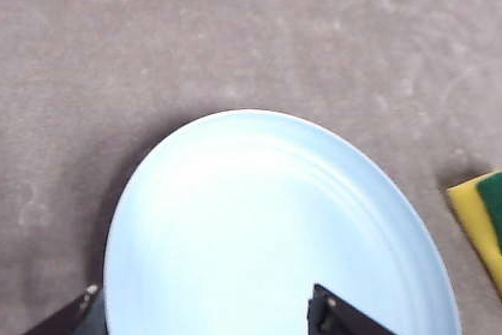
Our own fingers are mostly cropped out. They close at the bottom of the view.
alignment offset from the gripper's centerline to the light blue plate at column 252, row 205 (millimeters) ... 24 right, then 42 down
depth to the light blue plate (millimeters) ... 305
